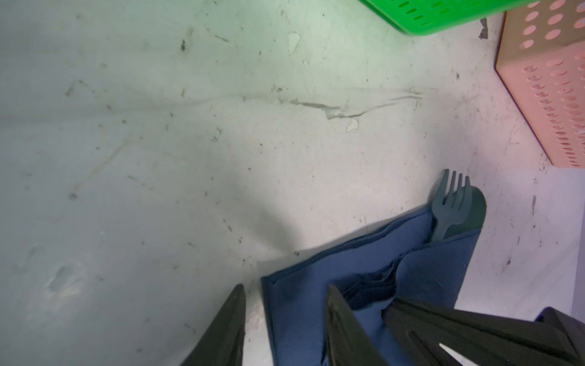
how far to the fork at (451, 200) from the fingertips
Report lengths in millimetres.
160 mm.

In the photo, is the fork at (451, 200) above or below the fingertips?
Above.

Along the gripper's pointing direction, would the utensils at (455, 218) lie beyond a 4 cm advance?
Yep.

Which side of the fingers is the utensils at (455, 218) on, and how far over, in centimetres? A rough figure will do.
Right: 14 cm.

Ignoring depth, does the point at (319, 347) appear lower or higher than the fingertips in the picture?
Lower.

